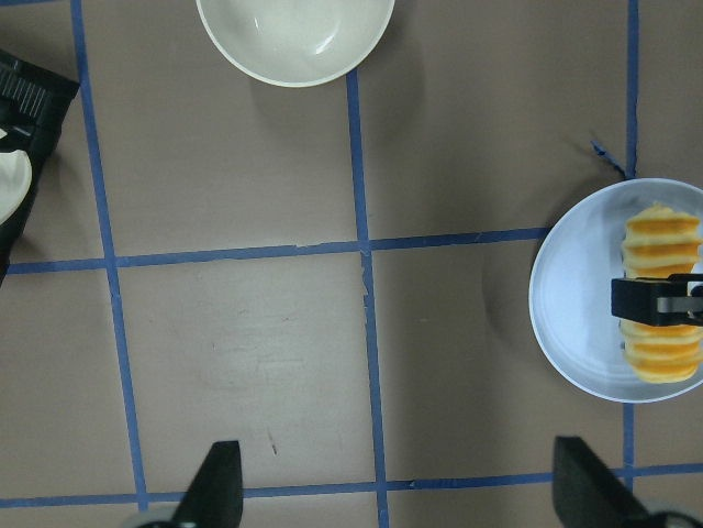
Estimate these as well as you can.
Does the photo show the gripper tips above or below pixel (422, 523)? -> above
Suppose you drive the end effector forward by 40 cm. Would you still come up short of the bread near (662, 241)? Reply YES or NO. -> NO
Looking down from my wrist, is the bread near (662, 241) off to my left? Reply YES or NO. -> NO
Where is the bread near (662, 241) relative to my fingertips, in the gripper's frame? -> right 24.0 cm; up 4.8 cm; forward 26.9 cm
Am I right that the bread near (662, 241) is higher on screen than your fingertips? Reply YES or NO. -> YES
